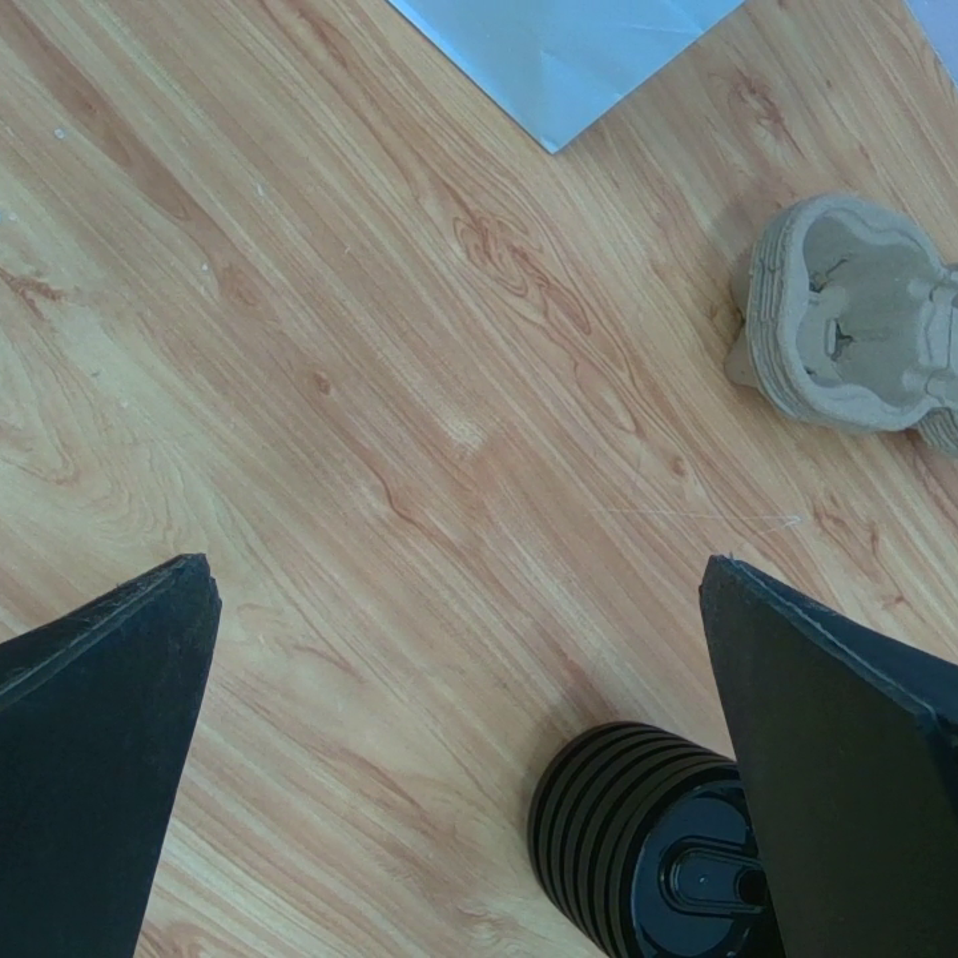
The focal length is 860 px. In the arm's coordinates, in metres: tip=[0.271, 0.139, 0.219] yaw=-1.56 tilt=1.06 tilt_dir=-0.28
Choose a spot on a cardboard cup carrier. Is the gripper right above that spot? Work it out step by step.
Cardboard cup carrier: pixel (902, 339)
Where the gripper would land: (229, 572)
Error right in the image ≈ 0.309 m
Error up in the image ≈ 0.112 m
Image right, in the arm's axes = (cos(yaw), sin(yaw)) = (cos(-1.56), sin(-1.56)) = (0.011, -1.000)
Image up, in the arm's axes = (-sin(yaw), cos(yaw)) = (1.000, 0.011)
Move = error right × image right + error up × image up = 0.309 × (0.011, -1.000) + 0.112 × (1.000, 0.011) = (0.115, -0.308) m
Target = tip + move = (0.271, 0.139) + (0.115, -0.308) = (0.386, -0.169) m
Length of the move = √(0.115² + (-0.308)²) = 0.329 m
Lined up (within 0.02 m)? 0.329 ≥ 0.02, so no
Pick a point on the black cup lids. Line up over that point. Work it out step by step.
Black cup lids: pixel (655, 848)
Where the gripper would land: (229, 572)
Error right in the image ≈ 0.143 m
Error up in the image ≈ -0.103 m
Image right, in the arm's axes = (cos(yaw), sin(yaw)) = (cos(-1.56), sin(-1.56)) = (0.011, -1.000)
Image up, in the arm's axes = (-sin(yaw), cos(yaw)) = (1.000, 0.011)
Move = error right × image right + error up × image up = 0.143 × (0.011, -1.000) + (-0.103) × (1.000, 0.011) = (-0.101, -0.144) m
Target = tip + move = (0.271, 0.139) + (-0.101, -0.144) = (0.170, -0.005) m
Length of the move = √((-0.101)² + (-0.144)²) = 0.176 m
Lined up already (within 0.02 m)? 0.176 ≥ 0.02, so no
